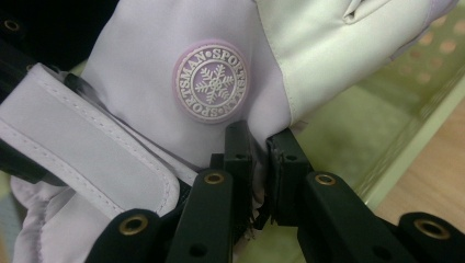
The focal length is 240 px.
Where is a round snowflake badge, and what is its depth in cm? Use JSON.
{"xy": [212, 81], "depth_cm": 9.1}
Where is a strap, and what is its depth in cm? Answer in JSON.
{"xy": [87, 152], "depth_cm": 8.5}
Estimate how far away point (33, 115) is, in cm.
9.8
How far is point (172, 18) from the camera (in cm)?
8.7
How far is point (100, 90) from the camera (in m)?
0.095
